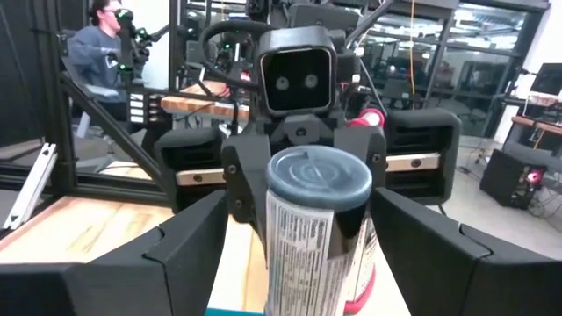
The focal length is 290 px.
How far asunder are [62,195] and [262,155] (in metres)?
0.566

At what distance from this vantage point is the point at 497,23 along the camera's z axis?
4.199m

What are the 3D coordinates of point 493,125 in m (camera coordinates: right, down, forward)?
(3.415, -0.478, 4.516)

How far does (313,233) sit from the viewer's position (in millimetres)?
81

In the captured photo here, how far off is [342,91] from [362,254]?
0.775ft

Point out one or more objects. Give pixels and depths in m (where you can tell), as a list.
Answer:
- person [97,53]
- dark cap [318,179]: 0.084 m

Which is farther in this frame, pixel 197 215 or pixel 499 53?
pixel 499 53

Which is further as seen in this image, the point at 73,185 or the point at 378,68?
the point at 378,68

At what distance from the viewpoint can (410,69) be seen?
440.7 centimetres

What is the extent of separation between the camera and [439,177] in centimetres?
18.5

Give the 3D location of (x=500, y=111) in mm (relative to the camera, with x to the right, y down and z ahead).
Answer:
(3451, -687, 4416)

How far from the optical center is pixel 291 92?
0.185m

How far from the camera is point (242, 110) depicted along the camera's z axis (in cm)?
146.0

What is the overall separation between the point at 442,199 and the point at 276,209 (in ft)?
0.480

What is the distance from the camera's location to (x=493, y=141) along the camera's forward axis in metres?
4.449

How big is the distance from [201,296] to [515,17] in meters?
5.721

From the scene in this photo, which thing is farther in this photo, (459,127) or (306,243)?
(459,127)

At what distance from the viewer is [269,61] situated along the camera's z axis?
173mm
